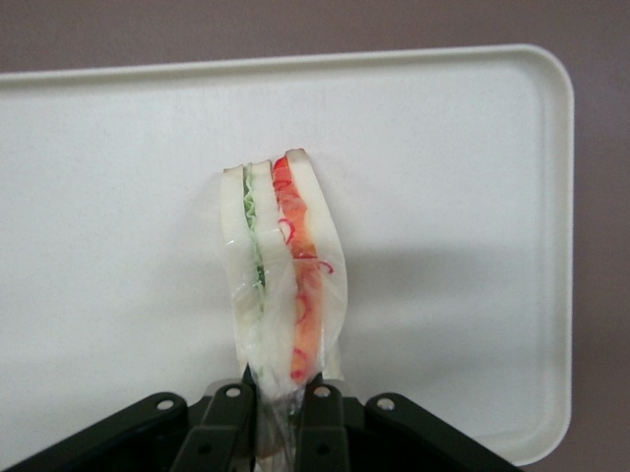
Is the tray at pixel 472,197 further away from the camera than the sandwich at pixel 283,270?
Yes.
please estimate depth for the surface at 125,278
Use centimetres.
Depth: 21.9 centimetres.
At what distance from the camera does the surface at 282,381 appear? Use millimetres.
Roughly 132 millimetres from the viewpoint.
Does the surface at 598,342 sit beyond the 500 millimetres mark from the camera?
No.
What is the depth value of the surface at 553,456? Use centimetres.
It's 26.8 centimetres away.
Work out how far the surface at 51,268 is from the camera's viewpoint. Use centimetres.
That's 21.4 centimetres.
